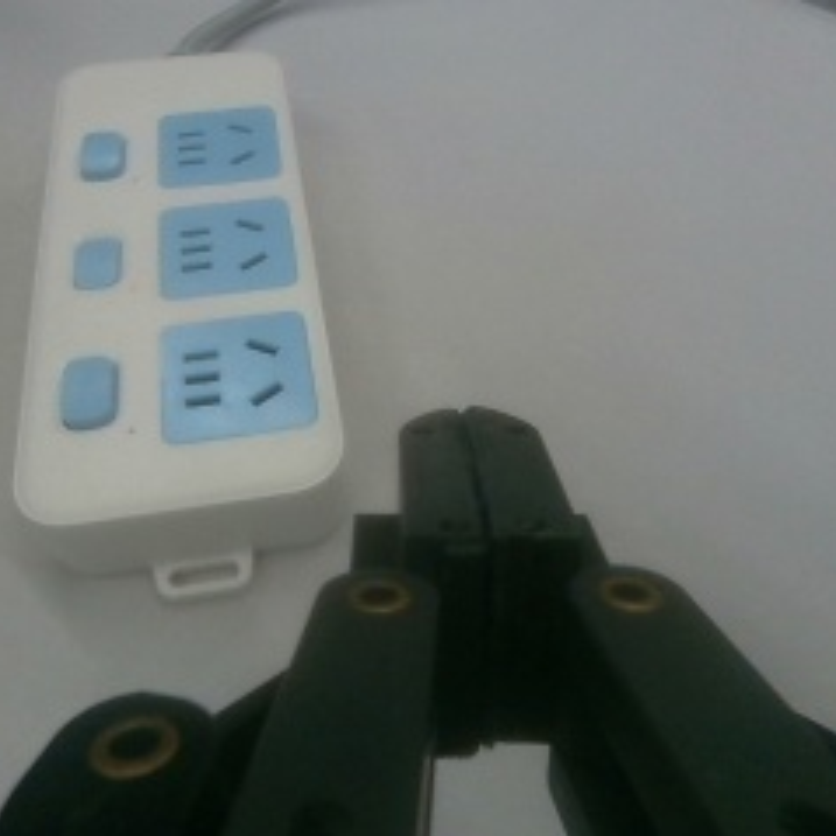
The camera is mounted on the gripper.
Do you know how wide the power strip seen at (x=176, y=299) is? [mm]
about 71 mm
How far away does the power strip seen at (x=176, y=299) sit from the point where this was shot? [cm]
about 18.6 cm
